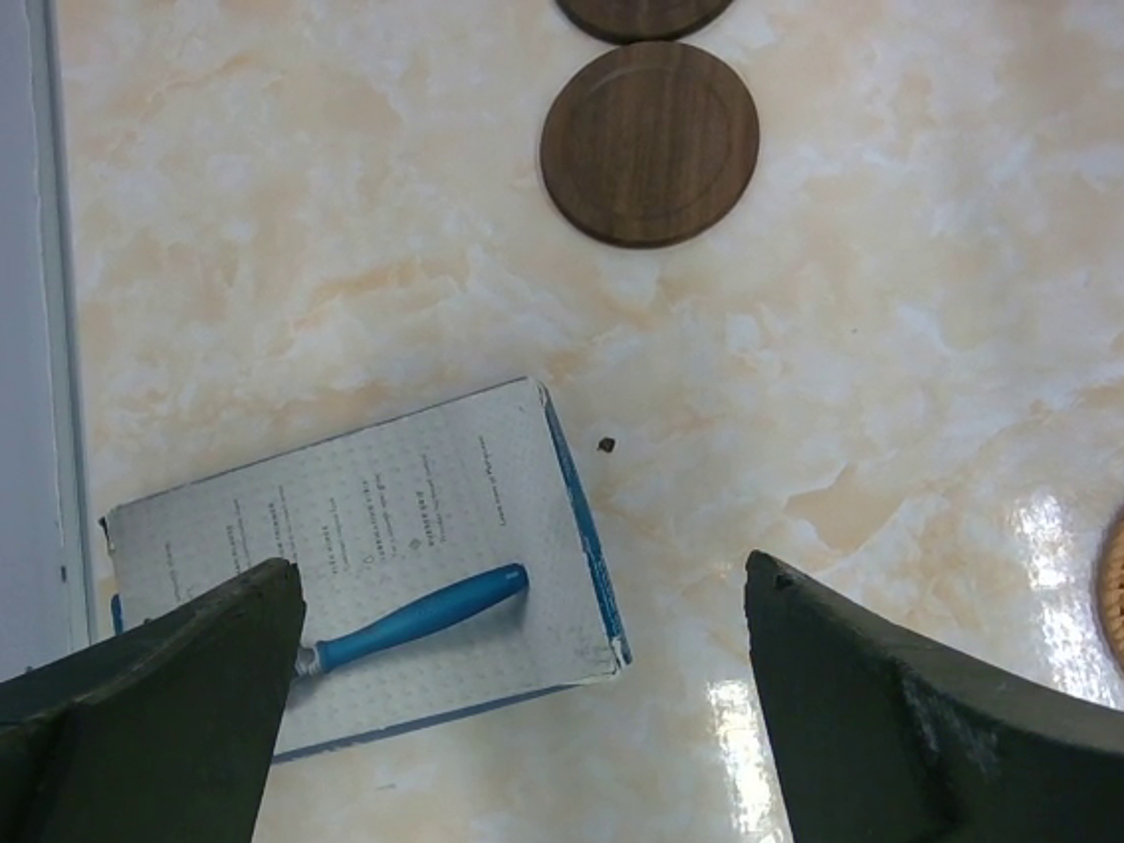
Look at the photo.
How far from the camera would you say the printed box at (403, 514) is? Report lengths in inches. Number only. 11.5
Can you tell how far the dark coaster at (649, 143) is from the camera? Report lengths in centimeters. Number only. 32.0
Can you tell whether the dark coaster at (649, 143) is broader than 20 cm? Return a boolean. false
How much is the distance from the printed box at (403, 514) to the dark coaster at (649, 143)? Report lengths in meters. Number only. 0.183
